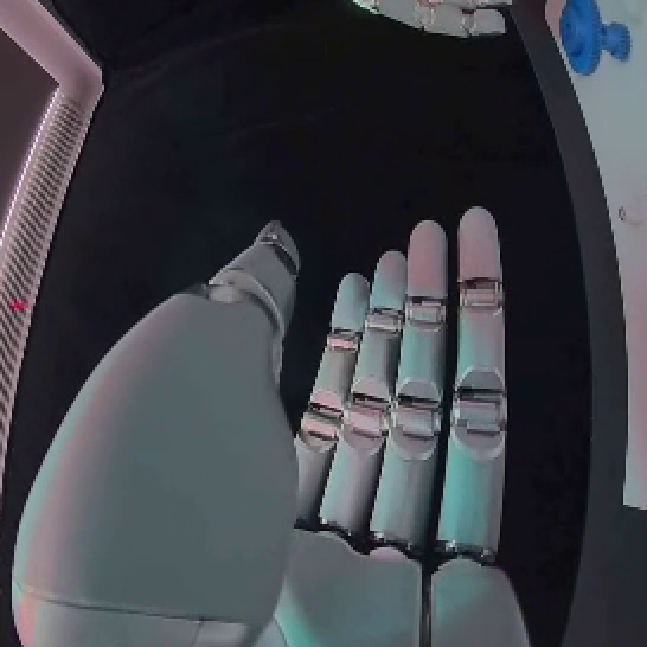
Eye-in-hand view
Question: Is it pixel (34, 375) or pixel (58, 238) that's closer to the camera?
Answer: pixel (34, 375)

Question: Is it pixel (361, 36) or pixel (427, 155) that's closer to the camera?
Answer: pixel (427, 155)

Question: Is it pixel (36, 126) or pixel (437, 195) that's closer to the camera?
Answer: pixel (437, 195)

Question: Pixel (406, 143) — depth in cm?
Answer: 67.7

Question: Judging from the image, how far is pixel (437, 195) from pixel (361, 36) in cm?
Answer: 49.4

